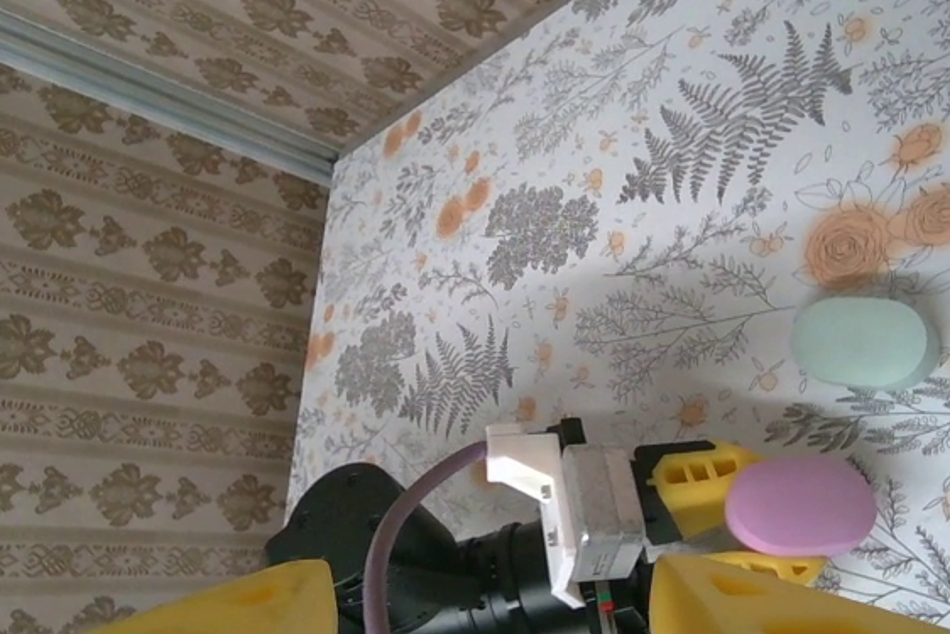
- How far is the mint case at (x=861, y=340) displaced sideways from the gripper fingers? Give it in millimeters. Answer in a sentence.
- The lateral shift required before the jaws line up with the mint case at (x=861, y=340) is 168 millimeters right.
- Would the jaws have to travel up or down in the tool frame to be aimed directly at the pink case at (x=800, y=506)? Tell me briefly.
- Go down.
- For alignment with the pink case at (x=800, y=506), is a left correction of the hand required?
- nope
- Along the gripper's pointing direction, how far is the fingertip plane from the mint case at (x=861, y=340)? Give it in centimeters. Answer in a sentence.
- Looking down the gripper's axis, the fingertips are behind the mint case at (x=861, y=340) by 19.3 centimeters.
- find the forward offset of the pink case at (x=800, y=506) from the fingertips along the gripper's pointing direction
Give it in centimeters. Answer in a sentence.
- Depth-wise, along the approach, the pink case at (x=800, y=506) lies in front of the fingers by 14.9 centimeters.
